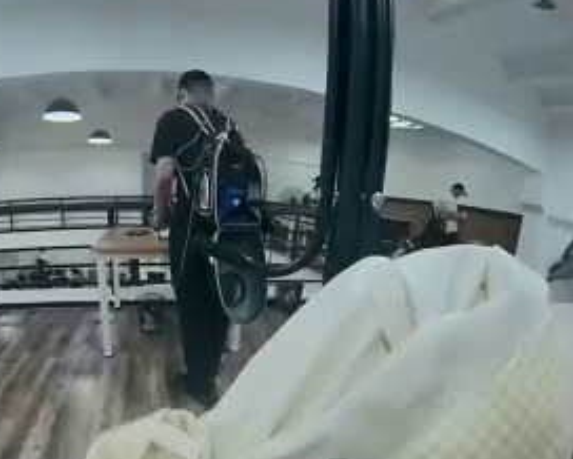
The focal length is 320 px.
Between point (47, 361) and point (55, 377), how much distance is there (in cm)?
23.9

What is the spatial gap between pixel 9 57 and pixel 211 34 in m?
1.725

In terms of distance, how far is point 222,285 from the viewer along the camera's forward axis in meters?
1.372

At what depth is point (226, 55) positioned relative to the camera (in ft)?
8.950

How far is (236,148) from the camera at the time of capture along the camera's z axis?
1422 millimetres

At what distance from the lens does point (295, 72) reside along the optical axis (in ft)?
9.808

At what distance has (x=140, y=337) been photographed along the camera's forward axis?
2.035 metres

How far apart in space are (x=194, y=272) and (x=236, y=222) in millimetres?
310

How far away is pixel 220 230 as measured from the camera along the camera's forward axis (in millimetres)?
1374

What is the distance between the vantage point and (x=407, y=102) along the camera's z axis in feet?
11.527

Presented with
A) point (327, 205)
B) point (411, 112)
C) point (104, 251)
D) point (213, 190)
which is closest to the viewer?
point (327, 205)

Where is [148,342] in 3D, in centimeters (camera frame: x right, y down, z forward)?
(-96.7, 78.2, 199.6)

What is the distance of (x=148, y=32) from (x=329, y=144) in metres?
2.948

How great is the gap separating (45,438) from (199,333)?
906 mm

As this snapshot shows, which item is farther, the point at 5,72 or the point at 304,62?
the point at 304,62

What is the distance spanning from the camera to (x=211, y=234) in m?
1.394

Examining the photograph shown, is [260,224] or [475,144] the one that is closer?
[260,224]

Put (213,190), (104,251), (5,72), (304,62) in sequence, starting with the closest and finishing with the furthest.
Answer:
(213,190) < (104,251) < (5,72) < (304,62)

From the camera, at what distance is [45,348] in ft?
5.391

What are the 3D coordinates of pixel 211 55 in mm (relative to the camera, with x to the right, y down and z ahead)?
(-577, -1535, 2677)

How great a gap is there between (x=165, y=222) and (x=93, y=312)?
1.542 m

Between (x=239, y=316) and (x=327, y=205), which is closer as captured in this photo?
(x=327, y=205)

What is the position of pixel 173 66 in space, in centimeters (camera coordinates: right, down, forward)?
(-87.7, -142.6, 255.9)
